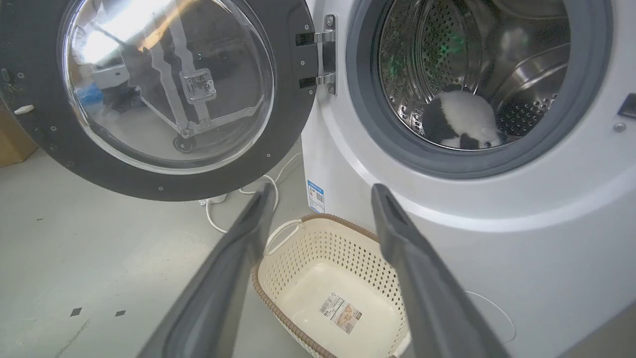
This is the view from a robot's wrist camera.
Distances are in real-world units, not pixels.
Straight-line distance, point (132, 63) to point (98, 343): 24 inches.
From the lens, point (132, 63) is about 12 inches away.
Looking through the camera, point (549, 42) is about 19 inches away.
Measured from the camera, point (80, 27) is 11 inches away.
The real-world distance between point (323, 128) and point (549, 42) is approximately 20 inches.
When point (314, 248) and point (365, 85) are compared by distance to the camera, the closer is point (365, 85).
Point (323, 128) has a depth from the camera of 22 inches.
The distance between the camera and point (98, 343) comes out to 20 inches.
